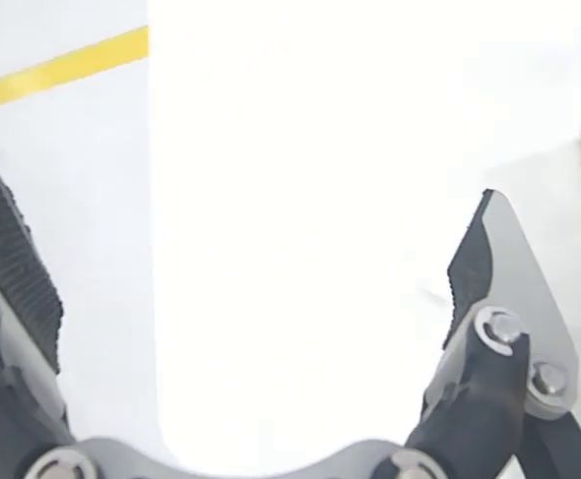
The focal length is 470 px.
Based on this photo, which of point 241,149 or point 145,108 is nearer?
point 241,149

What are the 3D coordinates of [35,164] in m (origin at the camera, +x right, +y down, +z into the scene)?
(-0.753, -0.215, 1.305)

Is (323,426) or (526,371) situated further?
(323,426)

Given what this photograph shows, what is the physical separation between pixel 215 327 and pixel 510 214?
0.361 m

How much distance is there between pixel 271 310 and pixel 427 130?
0.203 m

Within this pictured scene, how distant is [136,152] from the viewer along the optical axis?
1.202 meters

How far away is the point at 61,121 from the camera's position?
129.1 cm

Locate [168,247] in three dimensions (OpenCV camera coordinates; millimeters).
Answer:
(-120, 8, 464)

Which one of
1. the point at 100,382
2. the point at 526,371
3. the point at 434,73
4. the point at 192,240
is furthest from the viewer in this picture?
the point at 100,382

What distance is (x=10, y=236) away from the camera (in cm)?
10.1

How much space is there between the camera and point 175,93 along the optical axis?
47.3 centimetres

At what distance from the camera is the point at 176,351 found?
1.483ft

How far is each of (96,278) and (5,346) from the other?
1.218 m

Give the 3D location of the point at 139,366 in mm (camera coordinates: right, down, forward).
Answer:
(-365, 307, 1151)

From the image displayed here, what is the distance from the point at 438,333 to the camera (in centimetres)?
38.2

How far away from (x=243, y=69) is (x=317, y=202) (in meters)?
0.155

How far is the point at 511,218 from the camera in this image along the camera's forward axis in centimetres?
11.2

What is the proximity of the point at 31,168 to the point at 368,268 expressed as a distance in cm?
125.2

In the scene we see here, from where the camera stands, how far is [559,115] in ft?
1.190

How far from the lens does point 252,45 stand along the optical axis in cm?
44.9

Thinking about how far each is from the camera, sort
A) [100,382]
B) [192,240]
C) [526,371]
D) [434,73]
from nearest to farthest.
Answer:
[526,371]
[434,73]
[192,240]
[100,382]

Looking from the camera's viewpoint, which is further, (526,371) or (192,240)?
(192,240)

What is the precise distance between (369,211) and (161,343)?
233 mm
